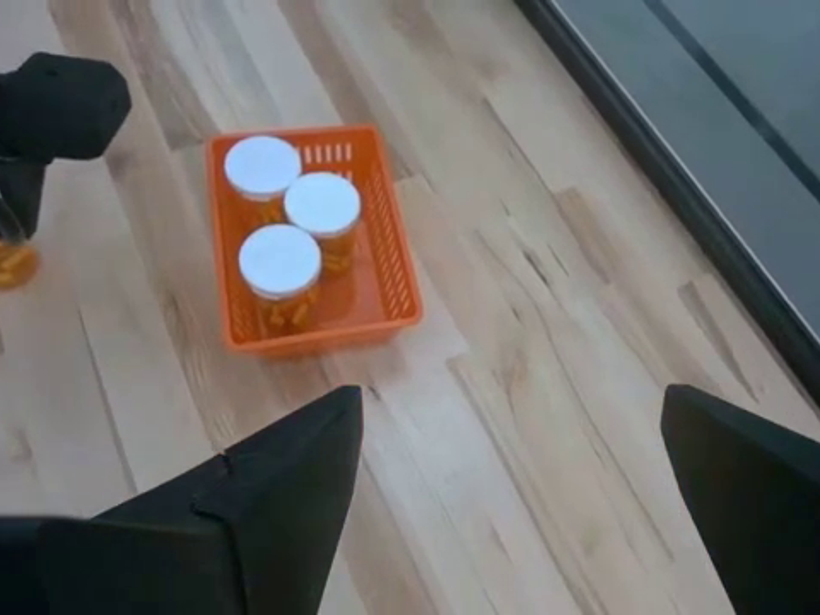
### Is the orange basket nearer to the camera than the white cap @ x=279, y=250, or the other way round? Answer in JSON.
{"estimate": "white cap"}

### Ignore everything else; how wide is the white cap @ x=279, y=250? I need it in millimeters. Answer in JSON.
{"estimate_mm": 44}

